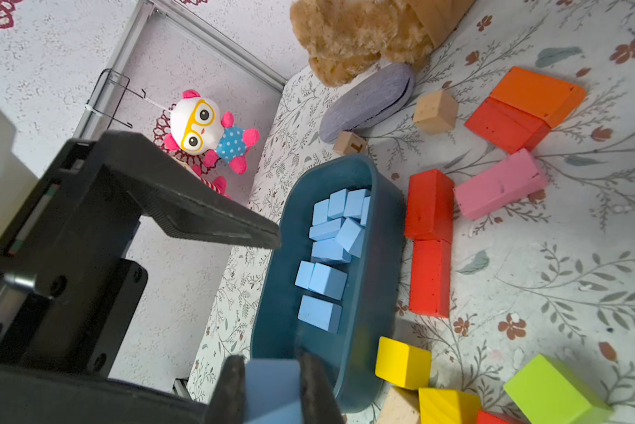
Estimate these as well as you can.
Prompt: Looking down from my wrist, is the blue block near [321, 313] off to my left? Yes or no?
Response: no

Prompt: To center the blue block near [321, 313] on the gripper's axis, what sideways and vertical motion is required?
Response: right 5.4 cm, down 19.1 cm

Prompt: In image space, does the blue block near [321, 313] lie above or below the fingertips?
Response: above

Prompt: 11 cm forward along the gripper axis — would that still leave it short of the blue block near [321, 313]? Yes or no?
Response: yes

